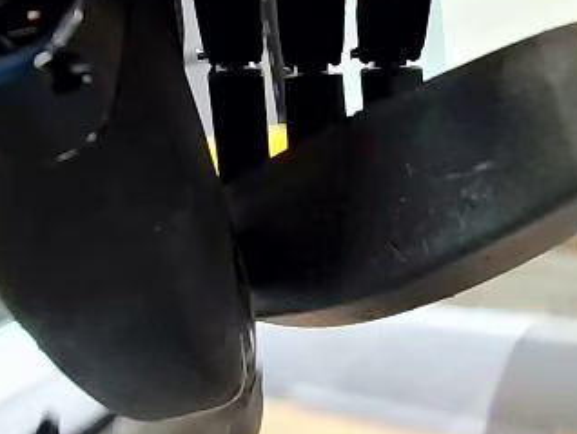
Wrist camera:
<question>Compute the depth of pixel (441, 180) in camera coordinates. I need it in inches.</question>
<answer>3 inches or so.</answer>
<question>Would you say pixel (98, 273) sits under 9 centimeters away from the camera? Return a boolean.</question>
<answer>true</answer>
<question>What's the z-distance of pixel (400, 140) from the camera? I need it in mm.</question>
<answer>The camera is 83 millimeters from pixel (400, 140).</answer>
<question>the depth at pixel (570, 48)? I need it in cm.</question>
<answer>Estimated at 8 centimeters.</answer>
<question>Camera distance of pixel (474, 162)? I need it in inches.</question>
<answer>Around 3 inches.</answer>
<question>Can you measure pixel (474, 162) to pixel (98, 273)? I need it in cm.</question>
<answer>~5 centimeters</answer>
